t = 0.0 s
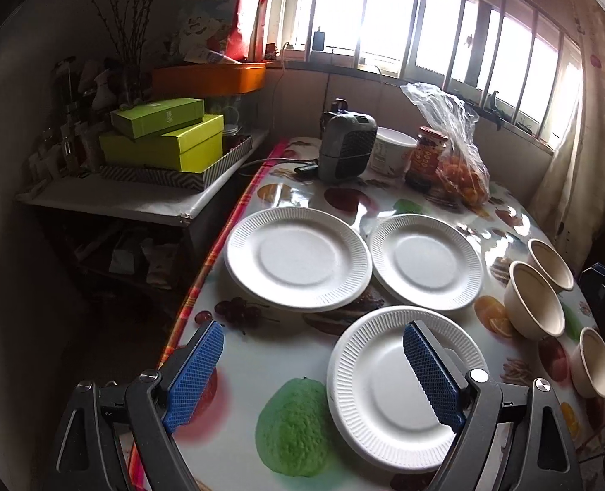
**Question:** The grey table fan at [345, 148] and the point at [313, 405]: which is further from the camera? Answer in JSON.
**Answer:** {"answer": "grey table fan at [345, 148]"}

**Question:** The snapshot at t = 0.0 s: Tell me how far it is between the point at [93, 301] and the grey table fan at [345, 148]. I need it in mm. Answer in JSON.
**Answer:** {"answer_mm": 998}

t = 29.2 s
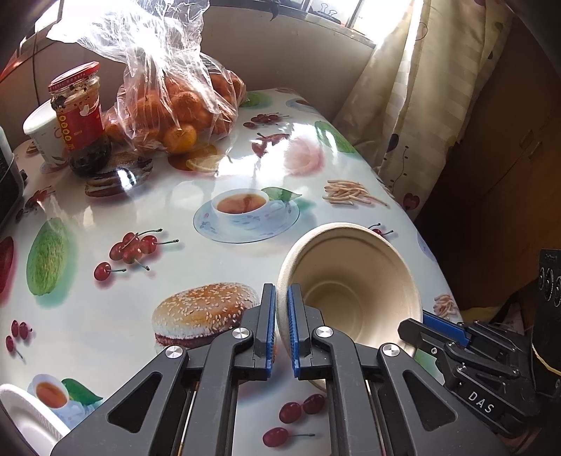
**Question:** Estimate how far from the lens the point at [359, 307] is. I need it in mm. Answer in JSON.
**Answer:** {"answer_mm": 180}

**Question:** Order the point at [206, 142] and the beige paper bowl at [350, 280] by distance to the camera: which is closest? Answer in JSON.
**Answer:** {"answer": "beige paper bowl at [350, 280]"}

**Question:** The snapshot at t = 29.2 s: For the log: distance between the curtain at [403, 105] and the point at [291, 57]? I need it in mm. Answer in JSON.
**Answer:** {"answer_mm": 277}

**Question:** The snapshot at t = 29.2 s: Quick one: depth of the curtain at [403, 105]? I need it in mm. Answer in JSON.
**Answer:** {"answer_mm": 310}

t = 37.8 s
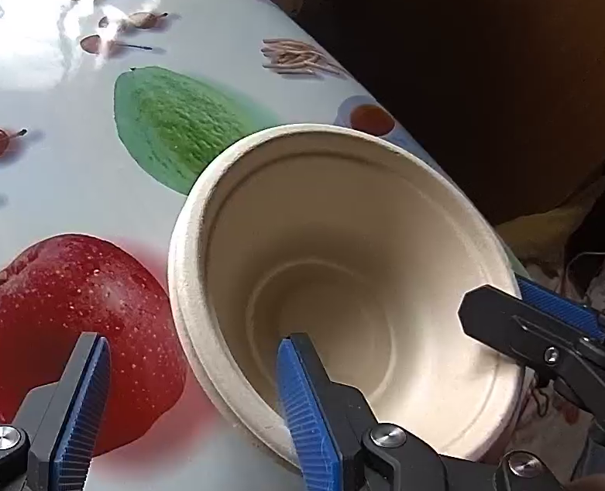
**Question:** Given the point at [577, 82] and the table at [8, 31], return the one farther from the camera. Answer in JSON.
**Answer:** {"answer": "point at [577, 82]"}

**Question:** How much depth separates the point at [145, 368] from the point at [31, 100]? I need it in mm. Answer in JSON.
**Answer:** {"answer_mm": 35}

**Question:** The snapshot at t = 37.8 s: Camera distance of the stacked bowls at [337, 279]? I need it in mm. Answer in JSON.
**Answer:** {"answer_mm": 195}

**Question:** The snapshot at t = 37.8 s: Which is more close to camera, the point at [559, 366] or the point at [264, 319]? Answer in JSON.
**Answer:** {"answer": "point at [559, 366]"}

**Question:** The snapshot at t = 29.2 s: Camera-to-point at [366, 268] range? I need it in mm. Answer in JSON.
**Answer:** {"answer_mm": 178}

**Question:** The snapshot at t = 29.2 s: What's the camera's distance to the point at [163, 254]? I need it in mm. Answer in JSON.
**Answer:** {"answer_mm": 168}

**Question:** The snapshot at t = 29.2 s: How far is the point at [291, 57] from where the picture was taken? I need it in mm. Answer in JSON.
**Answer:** {"answer_mm": 376}

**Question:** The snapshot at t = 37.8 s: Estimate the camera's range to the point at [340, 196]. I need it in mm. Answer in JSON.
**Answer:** {"answer_mm": 187}

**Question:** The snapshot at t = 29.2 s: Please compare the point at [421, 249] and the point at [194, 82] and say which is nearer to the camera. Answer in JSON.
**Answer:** {"answer": "point at [194, 82]"}

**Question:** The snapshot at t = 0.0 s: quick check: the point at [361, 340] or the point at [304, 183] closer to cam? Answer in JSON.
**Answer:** {"answer": "point at [361, 340]"}

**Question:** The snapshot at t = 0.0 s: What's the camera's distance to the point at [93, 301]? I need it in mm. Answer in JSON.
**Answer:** {"answer_mm": 713}

